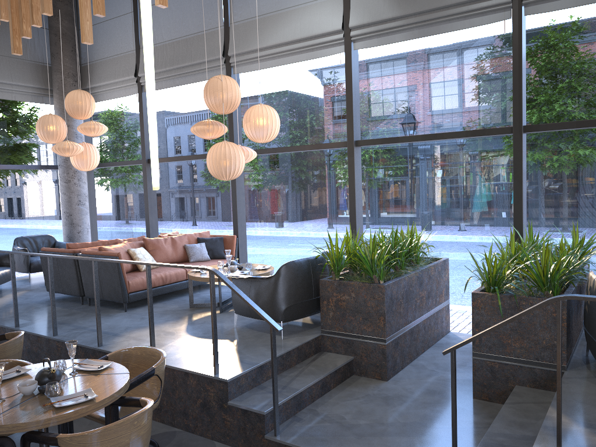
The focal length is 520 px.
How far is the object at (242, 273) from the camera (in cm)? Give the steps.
Opposite edges: (231, 273), (249, 273)
True size ~ 22.1 cm
Size in the image = 249 - 231 = 18 px
Distance from the camera = focal length * true size / size in the image = 520 * 22.1 / 18 = 638.4 cm
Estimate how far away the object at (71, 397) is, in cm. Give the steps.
Opposite edges: (51, 403), (94, 393)
True size ~ 26.7 cm
Size in the image = sqrt((94 - 51)**2 + (403 - 393)**2) = 44 px
Distance from the camera = focal length * true size / size in the image = 520 * 26.7 / 44 = 315.5 cm
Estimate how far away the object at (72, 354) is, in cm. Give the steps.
Opposite edges: (71, 340), (71, 375)
True size ~ 24.4 cm
Size in the image = 375 - 340 = 35 px
Distance from the camera = focal length * true size / size in the image = 520 * 24.4 / 35 = 362.5 cm
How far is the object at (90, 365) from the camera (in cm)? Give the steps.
Opposite edges: (74, 364), (109, 366)
True size ~ 25.3 cm
Size in the image = sqrt((109 - 74)**2 + (366 - 364)**2) = 35 px
Distance from the camera = focal length * true size / size in the image = 520 * 25.3 / 35 = 375.9 cm
